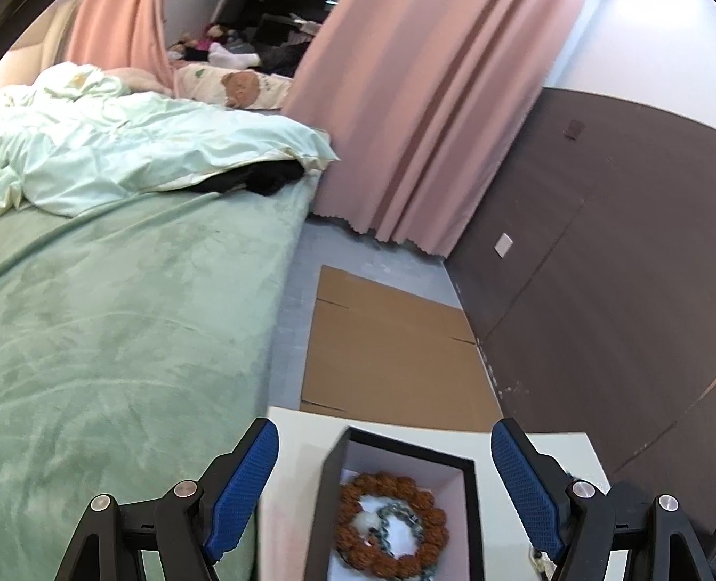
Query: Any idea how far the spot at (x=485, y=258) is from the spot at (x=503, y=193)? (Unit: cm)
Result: 34.7 cm
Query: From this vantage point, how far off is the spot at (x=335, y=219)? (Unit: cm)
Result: 170.2 cm
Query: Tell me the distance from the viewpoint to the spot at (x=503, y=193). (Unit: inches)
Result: 56.4 in
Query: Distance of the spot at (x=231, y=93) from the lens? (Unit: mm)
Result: 1304 mm
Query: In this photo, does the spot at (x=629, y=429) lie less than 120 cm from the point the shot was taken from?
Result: Yes
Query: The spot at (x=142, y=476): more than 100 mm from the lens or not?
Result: Yes
